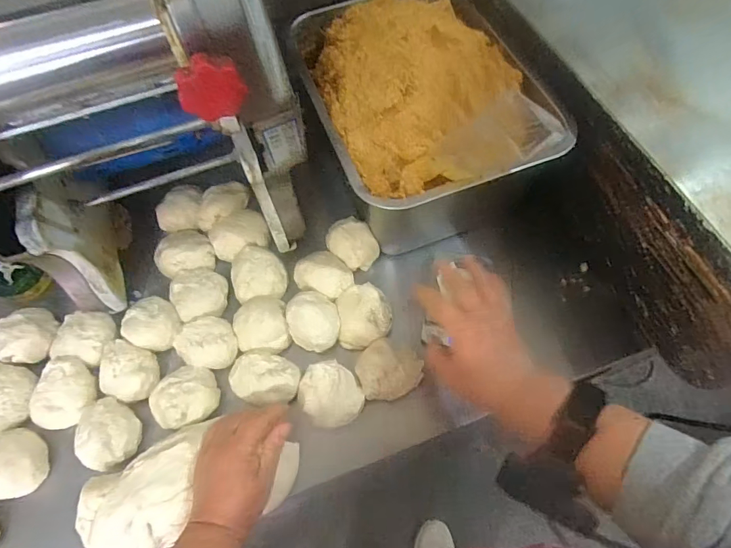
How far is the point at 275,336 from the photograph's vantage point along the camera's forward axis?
19.95 inches

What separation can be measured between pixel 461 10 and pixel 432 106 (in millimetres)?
186

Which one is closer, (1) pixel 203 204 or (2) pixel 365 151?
(2) pixel 365 151

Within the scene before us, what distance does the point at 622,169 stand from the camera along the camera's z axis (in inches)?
17.65

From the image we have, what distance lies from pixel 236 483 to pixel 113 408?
0.627 feet

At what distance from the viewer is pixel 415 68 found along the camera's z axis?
496 millimetres

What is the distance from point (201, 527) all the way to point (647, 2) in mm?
766

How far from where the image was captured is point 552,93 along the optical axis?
19.32 inches

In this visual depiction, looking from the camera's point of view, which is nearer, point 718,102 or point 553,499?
point 553,499

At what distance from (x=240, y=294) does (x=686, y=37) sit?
625mm

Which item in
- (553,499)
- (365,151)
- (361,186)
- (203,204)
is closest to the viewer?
(553,499)

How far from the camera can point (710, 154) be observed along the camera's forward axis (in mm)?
445

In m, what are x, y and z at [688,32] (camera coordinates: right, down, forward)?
(0.390, -0.291, 0.517)

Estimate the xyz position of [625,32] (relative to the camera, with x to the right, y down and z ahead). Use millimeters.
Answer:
(317, -295, 523)

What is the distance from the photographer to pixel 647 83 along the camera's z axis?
48.5 centimetres

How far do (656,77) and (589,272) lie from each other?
0.772ft

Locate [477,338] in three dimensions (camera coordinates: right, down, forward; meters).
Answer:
(0.102, 0.059, 0.389)

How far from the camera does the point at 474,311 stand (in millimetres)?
402

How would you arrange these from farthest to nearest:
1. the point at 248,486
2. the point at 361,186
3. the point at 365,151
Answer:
1. the point at 365,151
2. the point at 361,186
3. the point at 248,486

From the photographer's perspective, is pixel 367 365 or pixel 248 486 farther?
pixel 367 365

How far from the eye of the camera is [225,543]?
1.182 ft

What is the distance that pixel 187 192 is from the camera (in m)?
0.602

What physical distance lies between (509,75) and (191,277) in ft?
1.525
